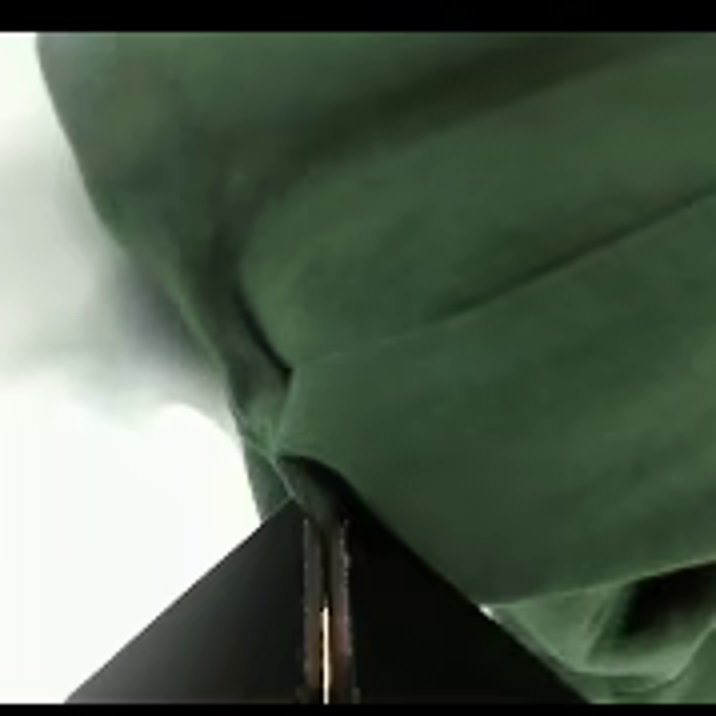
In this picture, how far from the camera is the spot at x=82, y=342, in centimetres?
~18 centimetres
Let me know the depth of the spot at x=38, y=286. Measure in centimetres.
~17 centimetres
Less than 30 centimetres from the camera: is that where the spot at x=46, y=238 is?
yes
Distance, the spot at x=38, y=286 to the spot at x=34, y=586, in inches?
~2 inches
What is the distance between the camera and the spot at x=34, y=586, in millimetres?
~186 millimetres
